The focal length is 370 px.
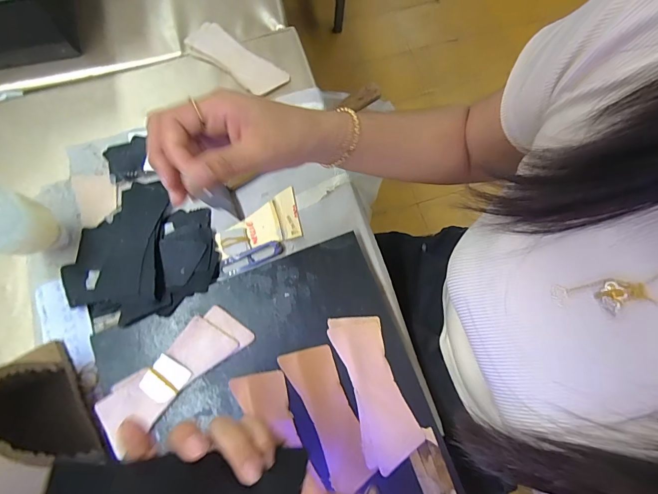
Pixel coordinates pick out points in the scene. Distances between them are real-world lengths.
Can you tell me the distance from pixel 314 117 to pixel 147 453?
0.833 ft

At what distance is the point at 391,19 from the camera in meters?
1.376

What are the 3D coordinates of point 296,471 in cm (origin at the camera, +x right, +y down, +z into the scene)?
(-2.1, 14.8, 24.0)

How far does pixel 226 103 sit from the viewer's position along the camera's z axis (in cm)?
24.2

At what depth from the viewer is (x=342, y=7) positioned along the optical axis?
1.348 metres

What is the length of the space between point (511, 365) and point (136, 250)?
38.0 centimetres

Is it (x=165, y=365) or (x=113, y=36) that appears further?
(x=113, y=36)

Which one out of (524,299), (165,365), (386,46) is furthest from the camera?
(386,46)

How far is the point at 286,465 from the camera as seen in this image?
24.2 centimetres

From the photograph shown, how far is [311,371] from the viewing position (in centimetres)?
38.6

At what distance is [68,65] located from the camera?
48.6cm

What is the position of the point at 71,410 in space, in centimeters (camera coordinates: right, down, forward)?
(-26.3, 16.7, 37.4)

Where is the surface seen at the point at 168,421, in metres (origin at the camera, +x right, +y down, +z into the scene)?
(-0.161, 0.175, 0.367)

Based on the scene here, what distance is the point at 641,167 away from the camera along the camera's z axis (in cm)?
17.0

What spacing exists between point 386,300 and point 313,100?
0.278 m

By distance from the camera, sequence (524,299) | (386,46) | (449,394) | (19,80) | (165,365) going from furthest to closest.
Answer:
(386,46)
(19,80)
(449,394)
(165,365)
(524,299)

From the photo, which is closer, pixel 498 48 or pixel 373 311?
pixel 373 311

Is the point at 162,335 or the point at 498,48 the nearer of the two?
the point at 162,335

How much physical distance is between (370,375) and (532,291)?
20.5 centimetres

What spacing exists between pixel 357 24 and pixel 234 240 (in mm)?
1278

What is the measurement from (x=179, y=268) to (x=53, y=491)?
0.820 feet

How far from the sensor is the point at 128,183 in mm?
444

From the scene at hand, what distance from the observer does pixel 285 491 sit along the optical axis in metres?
0.230
